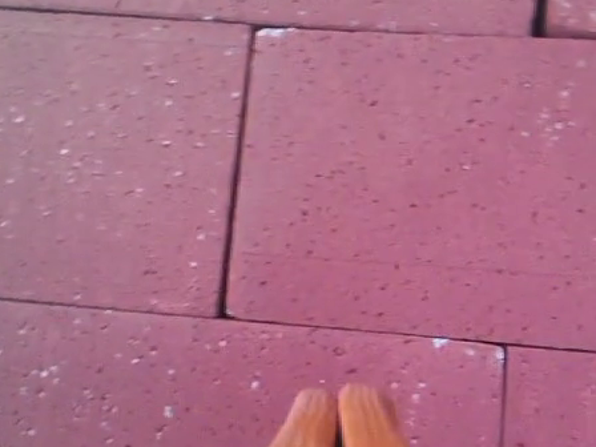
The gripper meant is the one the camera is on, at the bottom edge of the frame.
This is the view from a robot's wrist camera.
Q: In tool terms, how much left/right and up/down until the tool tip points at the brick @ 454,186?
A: 45 millimeters right, 10 millimeters up
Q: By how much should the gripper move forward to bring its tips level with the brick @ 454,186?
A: 148 millimeters
